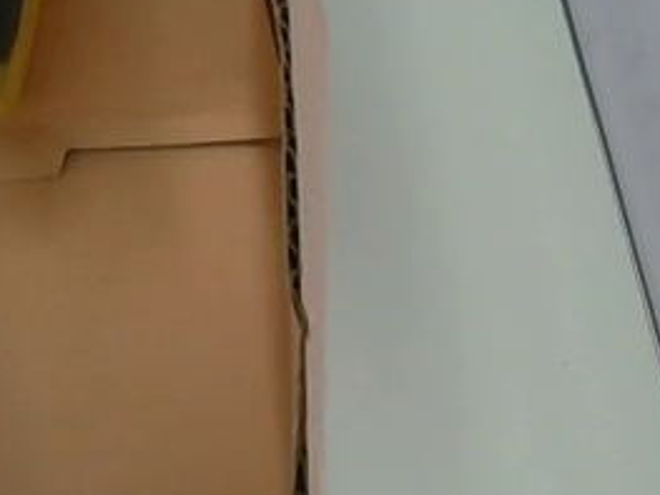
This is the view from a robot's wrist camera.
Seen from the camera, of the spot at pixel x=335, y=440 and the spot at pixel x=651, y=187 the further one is the spot at pixel x=651, y=187.
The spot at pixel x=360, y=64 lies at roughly 33.0 cm from the camera.
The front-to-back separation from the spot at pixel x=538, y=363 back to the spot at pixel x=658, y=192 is 10.2 cm.
